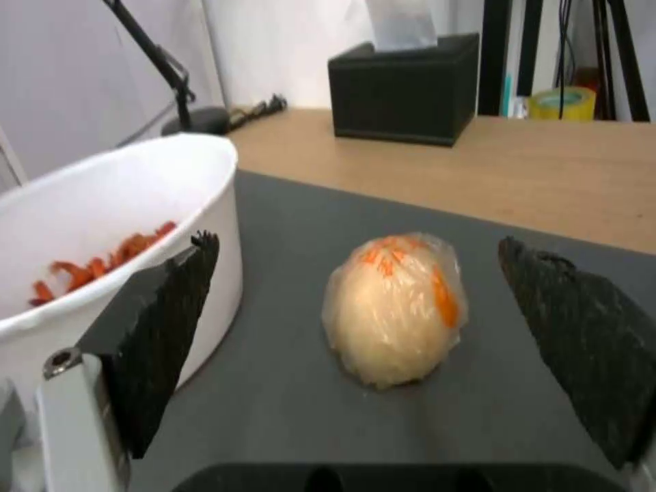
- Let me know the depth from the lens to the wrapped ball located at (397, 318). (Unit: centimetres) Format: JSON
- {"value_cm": 20}
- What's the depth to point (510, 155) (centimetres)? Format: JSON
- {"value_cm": 42}
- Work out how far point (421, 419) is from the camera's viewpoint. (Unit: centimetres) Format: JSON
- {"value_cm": 20}
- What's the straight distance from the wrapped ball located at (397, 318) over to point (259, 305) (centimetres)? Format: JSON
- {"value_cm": 14}
